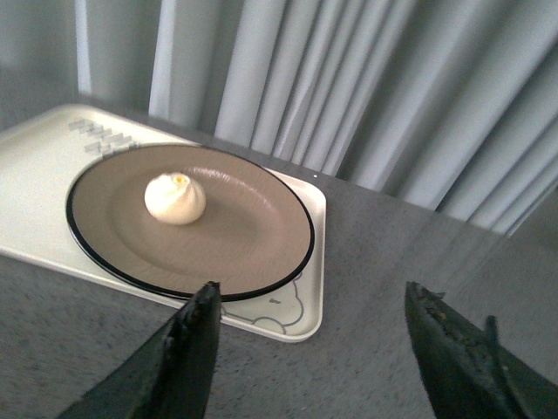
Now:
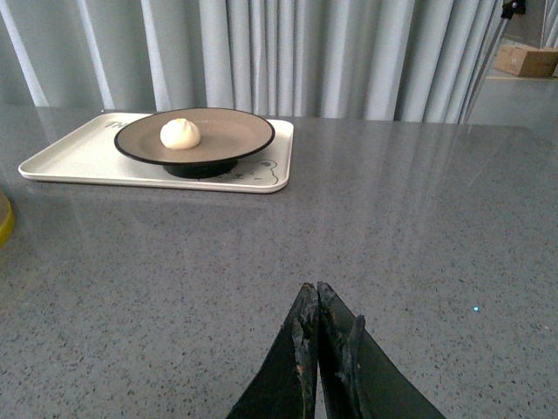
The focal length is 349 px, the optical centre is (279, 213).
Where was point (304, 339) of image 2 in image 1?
on the gripper
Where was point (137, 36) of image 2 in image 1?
[147, 11]
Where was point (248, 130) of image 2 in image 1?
[274, 209]
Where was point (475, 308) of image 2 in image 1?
out of view
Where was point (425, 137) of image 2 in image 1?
[476, 252]
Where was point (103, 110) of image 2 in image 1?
[74, 92]
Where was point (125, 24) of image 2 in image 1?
out of view
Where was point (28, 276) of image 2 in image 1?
out of view
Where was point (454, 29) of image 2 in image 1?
[552, 134]
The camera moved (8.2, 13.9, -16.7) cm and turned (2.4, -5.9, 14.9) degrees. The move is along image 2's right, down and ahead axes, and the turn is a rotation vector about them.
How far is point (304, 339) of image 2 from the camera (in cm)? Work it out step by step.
In image 1: it moves with the camera, so can't triangulate
Depth by eye ≈ 7.4 cm
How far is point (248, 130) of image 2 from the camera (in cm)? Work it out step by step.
In image 1: (274, 209)
Lens distortion: small
Corrected for the turn = (274, 209) rotated by (-2.4, 5.9, -14.9) degrees = (311, 220)
Shift in y = 220 − 130 = 90 px
Pixels from centre = 220 − 213 = 7 px
Depth = (focal length × move down − pixels from centre × move ahead) / shift = (349 × 13.9 − 7 × (-16.7)) / 90 = (4851.1 − (-116.9)) / 90 = 4968 / 90 = 55.2 cm
